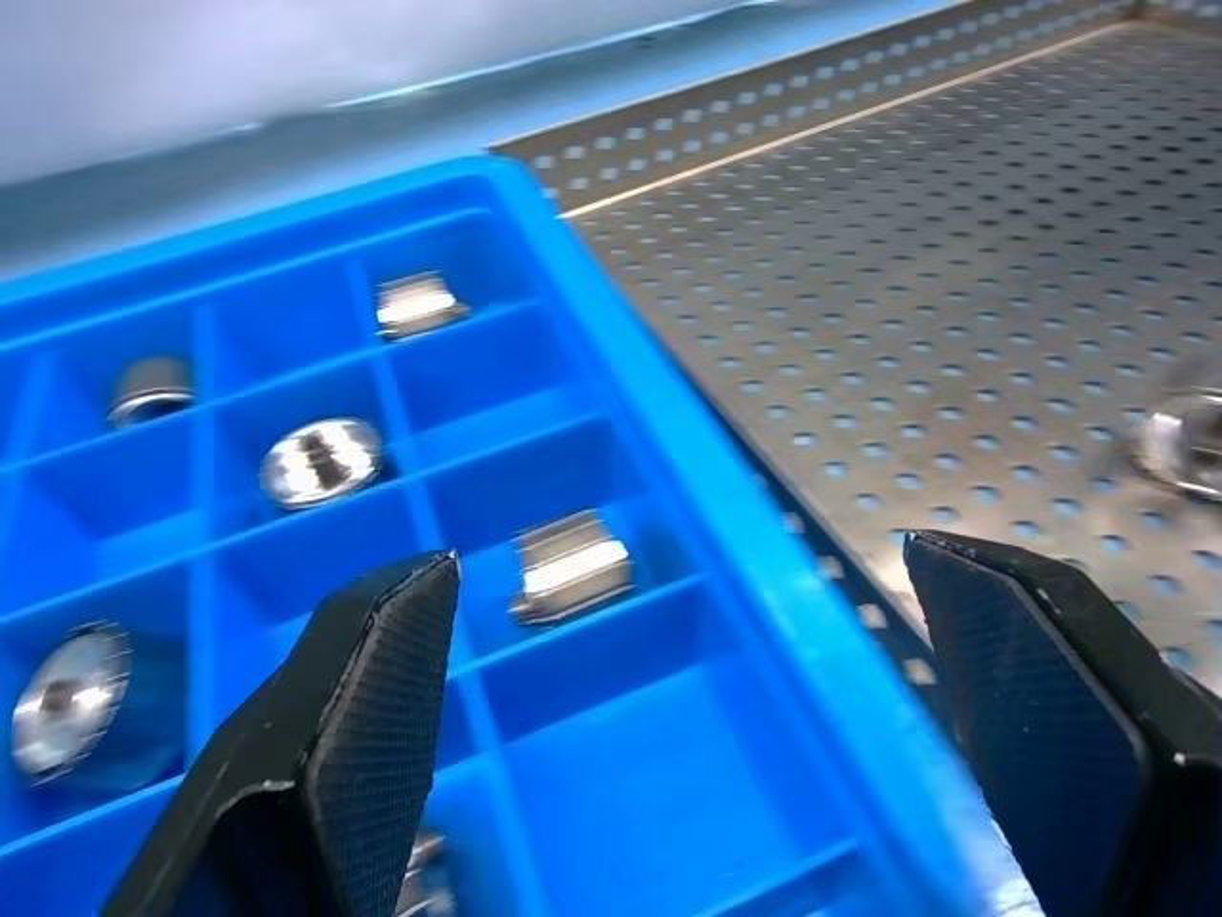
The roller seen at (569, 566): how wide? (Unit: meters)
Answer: I'd put it at 0.02 m.
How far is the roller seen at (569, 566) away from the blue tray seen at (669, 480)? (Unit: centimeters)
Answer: Looks like 3 cm.
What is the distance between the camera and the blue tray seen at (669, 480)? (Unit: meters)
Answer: Roughly 0.16 m.
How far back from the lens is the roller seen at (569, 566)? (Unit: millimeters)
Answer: The depth is 160 mm.
